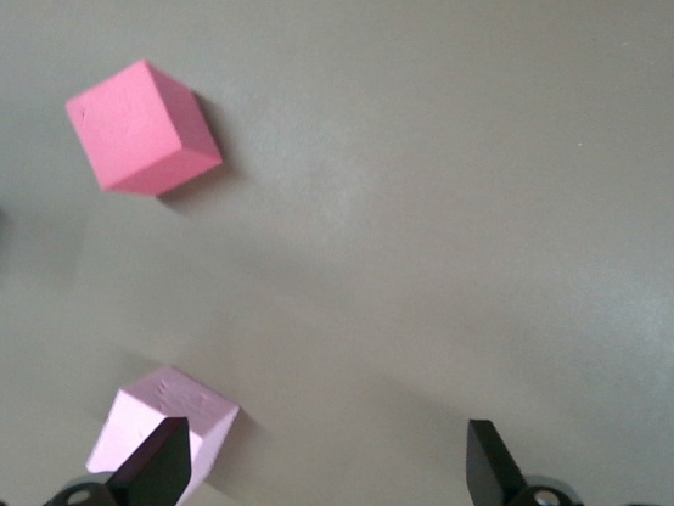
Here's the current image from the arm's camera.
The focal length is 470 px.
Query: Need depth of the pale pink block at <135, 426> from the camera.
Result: 11.7 in
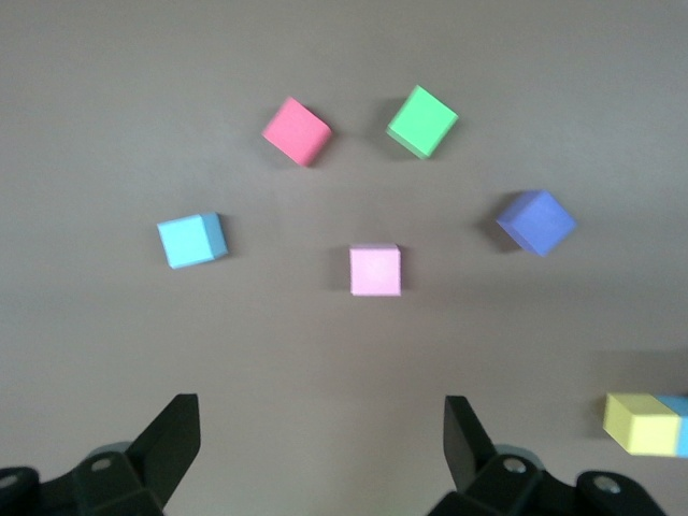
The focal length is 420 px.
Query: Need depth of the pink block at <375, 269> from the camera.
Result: 21.4 in
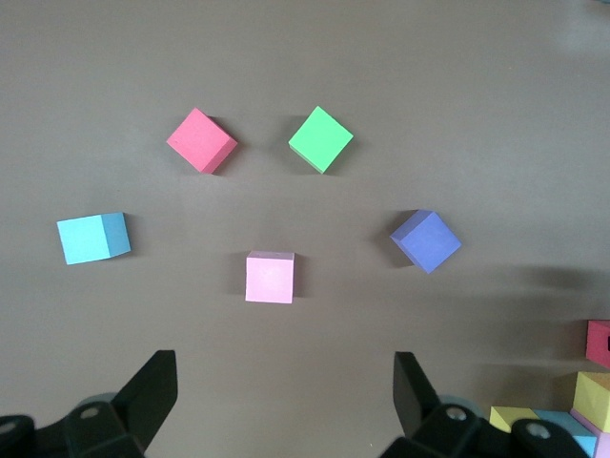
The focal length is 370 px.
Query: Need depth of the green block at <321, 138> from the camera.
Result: 18.6 in
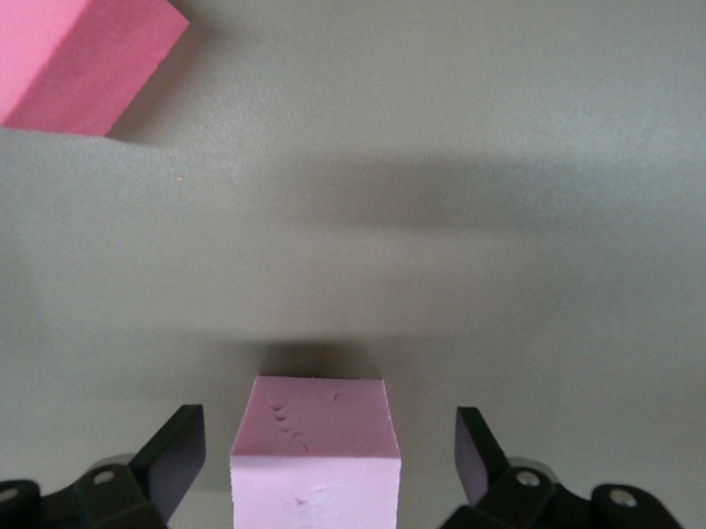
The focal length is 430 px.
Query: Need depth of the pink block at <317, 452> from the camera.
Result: 6.2 in
